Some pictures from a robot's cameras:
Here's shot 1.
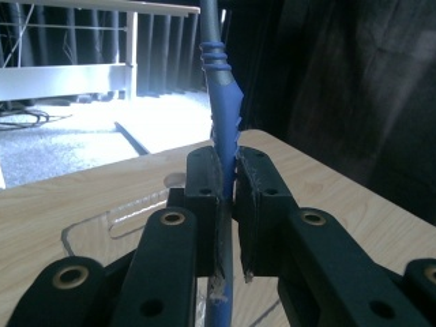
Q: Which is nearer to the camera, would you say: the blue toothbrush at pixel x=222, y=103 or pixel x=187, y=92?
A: blue toothbrush at pixel x=222, y=103
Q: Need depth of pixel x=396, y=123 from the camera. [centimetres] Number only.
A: 118.2
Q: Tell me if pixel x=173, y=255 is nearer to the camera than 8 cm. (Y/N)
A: Y
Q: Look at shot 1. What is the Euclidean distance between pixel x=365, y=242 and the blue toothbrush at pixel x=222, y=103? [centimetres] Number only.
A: 34.5
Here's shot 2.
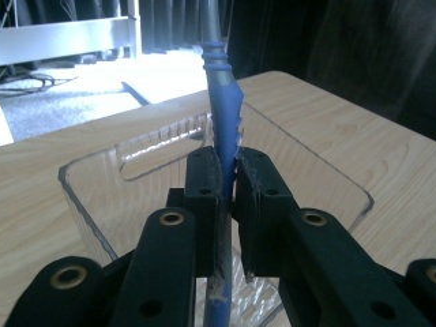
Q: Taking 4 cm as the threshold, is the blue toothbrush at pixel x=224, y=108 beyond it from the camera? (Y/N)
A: Y
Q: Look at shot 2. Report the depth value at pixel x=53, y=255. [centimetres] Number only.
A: 20.6
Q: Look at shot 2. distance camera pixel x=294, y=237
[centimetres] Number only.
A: 6.9
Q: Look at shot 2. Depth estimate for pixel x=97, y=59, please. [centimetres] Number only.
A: 190.3
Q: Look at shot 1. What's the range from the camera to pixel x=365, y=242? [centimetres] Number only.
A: 36.7
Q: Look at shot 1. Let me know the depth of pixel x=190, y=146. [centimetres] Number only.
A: 49.3
